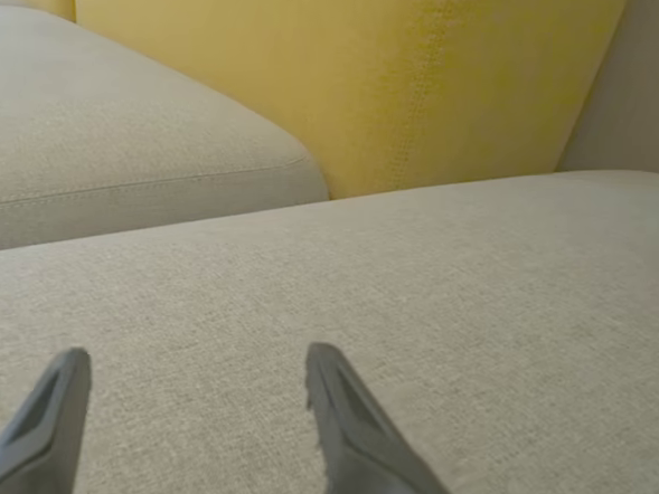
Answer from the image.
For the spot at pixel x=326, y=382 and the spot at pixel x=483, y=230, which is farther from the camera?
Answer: The spot at pixel x=483, y=230
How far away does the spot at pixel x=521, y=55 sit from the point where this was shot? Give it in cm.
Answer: 63.6 cm
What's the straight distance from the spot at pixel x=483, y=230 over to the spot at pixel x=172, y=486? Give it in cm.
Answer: 27.2 cm
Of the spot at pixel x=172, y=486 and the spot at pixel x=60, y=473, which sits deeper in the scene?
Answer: The spot at pixel x=172, y=486
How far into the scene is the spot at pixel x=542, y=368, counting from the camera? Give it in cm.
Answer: 23.6 cm
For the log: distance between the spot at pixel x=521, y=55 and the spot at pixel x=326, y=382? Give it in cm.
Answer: 61.5 cm
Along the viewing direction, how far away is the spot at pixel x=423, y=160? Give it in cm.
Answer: 63.8 cm
